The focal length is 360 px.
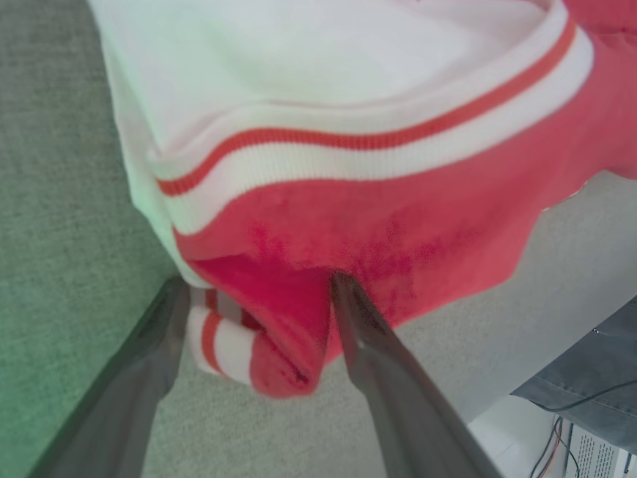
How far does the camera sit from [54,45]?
0.200ft

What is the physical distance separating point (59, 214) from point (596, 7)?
0.222 metres

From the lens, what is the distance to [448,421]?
0.066 meters

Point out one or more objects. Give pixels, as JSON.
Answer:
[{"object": "garment", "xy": [385, 214]}]

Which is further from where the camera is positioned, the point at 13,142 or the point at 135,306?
the point at 135,306

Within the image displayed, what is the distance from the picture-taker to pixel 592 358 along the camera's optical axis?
684mm

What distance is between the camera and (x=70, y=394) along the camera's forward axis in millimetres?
78

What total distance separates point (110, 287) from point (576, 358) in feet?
2.679

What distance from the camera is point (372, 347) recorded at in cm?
7.9

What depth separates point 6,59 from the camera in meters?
0.057

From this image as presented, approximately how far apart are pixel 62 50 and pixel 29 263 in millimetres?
44

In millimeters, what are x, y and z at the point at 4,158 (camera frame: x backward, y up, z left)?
(-60, 16, 61)

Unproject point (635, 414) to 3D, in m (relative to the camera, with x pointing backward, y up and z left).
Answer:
(-0.623, -0.277, -0.497)

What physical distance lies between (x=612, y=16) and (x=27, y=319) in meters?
0.251

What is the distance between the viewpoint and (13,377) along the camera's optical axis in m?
0.070

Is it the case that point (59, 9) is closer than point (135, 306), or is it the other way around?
point (59, 9)

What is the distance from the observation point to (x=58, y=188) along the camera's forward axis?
0.218 feet
